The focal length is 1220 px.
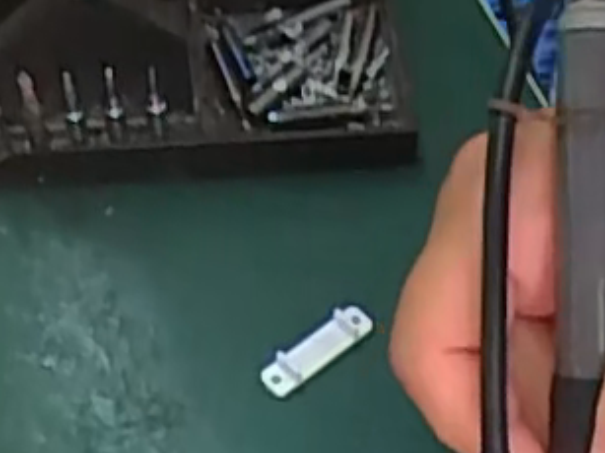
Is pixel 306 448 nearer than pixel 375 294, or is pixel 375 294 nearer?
pixel 306 448

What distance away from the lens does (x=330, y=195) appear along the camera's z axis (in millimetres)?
399

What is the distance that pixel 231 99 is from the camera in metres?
0.405

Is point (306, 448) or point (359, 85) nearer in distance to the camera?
point (306, 448)

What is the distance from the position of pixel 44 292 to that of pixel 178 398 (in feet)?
0.188

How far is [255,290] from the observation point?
14.63 inches

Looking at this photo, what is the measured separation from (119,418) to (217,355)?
0.034 m

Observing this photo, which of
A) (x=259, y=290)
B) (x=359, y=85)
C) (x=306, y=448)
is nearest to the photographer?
(x=306, y=448)

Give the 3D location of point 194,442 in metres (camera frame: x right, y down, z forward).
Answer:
(-0.030, 0.060, 0.337)

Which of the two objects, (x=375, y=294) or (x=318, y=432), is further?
(x=375, y=294)

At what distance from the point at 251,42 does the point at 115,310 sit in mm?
114

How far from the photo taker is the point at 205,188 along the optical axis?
39.3 centimetres

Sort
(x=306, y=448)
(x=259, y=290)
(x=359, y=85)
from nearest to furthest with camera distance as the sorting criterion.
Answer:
(x=306, y=448) → (x=259, y=290) → (x=359, y=85)

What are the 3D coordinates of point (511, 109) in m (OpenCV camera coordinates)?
(0.038, -0.022, 0.227)

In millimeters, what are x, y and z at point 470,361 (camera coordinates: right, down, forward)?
(31, 25, 227)

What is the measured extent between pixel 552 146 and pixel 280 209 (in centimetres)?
17.2

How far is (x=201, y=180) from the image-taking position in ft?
1.291

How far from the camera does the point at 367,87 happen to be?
41.2 cm

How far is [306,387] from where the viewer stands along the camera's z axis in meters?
0.348

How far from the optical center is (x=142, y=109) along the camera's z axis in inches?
15.02

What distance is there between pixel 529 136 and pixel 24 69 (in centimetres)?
18.2

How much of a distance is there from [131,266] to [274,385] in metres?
0.061

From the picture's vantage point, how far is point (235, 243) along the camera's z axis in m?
0.384
